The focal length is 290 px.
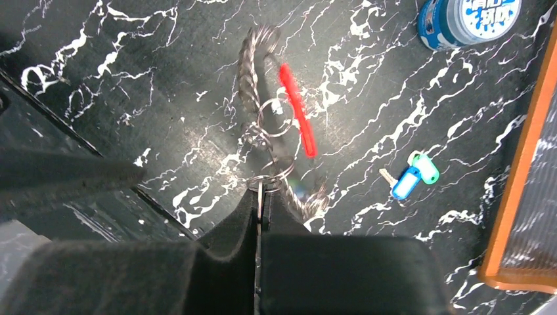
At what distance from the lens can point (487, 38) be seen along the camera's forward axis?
275 millimetres

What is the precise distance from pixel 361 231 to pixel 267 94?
22.2 centimetres

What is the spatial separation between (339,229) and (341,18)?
262 mm

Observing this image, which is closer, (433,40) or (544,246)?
(433,40)

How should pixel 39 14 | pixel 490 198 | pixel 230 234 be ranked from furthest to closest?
pixel 490 198
pixel 39 14
pixel 230 234

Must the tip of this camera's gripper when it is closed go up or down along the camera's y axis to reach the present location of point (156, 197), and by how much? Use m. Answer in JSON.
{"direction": "down", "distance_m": 0.028}

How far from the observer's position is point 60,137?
0.321 m

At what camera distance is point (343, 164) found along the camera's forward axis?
1.186 feet

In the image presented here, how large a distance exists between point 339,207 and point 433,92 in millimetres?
187

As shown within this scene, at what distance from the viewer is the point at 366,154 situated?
0.362 m

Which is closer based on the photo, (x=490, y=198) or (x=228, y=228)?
(x=228, y=228)

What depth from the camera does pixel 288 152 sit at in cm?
35.0

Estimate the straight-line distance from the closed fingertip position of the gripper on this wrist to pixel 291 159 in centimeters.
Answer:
20.3

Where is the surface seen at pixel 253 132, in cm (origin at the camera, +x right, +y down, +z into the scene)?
(-3.0, -3.3, 34.0)

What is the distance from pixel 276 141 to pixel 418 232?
24.1 cm

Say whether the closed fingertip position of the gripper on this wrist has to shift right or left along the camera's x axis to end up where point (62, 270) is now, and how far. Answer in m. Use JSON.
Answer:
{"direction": "left", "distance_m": 0.016}

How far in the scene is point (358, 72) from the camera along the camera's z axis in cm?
33.8

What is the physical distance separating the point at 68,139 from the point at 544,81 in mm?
567

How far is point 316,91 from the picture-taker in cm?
33.7

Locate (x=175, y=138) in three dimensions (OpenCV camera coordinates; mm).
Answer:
(-120, -26, 331)

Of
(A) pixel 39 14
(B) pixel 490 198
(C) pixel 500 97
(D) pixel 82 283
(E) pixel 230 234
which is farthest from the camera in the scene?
(B) pixel 490 198

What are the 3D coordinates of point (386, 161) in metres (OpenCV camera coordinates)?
(0.139, 0.002, 0.368)

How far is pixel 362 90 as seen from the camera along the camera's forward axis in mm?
343

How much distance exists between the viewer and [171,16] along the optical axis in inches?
11.88

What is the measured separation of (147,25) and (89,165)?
0.242 metres

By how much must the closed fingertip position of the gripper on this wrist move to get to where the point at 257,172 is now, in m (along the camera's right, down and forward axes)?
(-0.019, -0.002, 0.203)

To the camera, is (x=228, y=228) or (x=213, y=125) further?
(x=213, y=125)
